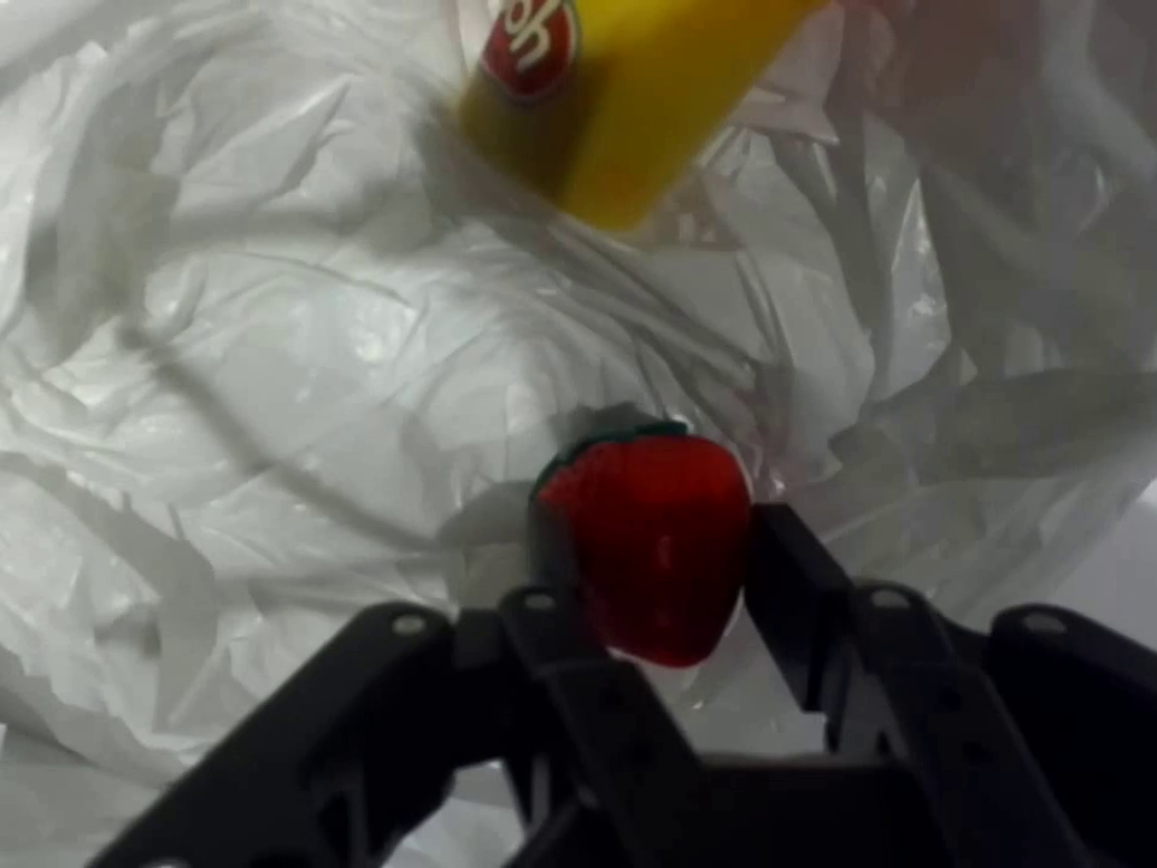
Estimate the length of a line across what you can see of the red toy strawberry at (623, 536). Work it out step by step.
True size ~ 3.8 cm
Edge pixels: (531, 521), (745, 557)
Size in the image = sqrt((745 - 531)**2 + (557 - 521)**2) = 217 px
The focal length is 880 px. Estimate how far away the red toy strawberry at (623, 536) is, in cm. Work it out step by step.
Depth = focal length * true size / size in the image = 880 * 3.8 / 217 = 15.4 cm
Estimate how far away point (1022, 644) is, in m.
0.116
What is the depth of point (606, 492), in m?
0.152
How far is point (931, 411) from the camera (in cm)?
17.3
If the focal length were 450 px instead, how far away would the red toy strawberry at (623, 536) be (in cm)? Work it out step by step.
Depth = focal length * true size / size in the image = 450 * 3.8 / 217 = 7.9 cm
